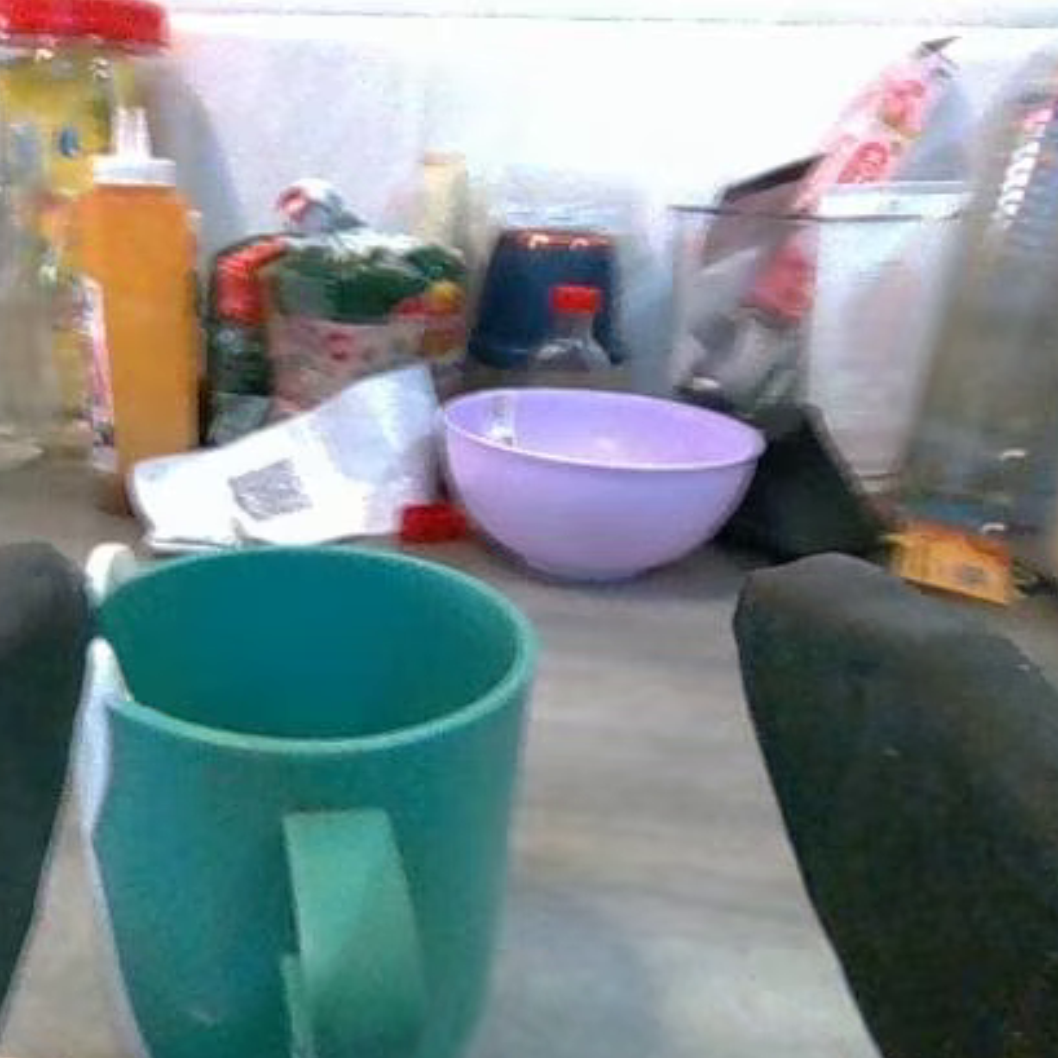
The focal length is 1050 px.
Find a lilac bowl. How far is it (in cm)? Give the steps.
Location: (593, 485)
Edge pixels: (448, 472), (739, 499)
Apparent span = sqrt((739 - 448)^2 + (499 - 472)^2) = 292 px
Real span ≈ 12.0 cm
Depth = focal length * real span / apparent span = 1050 * 12.0 / 292 = 43.2 cm
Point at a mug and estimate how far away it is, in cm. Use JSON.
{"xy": [311, 854], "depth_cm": 15.3}
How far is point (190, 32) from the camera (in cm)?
61.9
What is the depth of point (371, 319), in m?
0.50
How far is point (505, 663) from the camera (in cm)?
20.2
